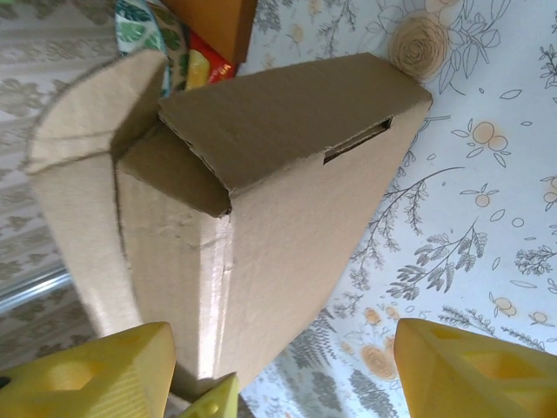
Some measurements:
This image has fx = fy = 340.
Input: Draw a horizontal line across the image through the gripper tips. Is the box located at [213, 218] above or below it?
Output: In the image, the box located at [213, 218] is above the gripper tips.
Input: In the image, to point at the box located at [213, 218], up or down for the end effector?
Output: Should be up.
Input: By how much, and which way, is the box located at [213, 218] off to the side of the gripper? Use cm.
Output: Maybe 2.4 centimeters to the left.
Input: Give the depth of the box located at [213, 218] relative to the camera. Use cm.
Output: Roughly 11.5 centimeters from the viewpoint.
